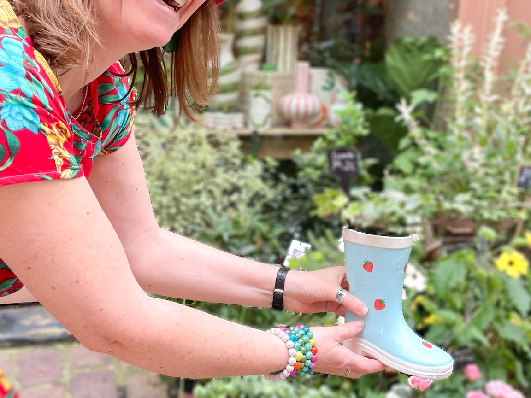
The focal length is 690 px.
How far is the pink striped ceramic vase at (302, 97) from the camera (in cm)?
356.6
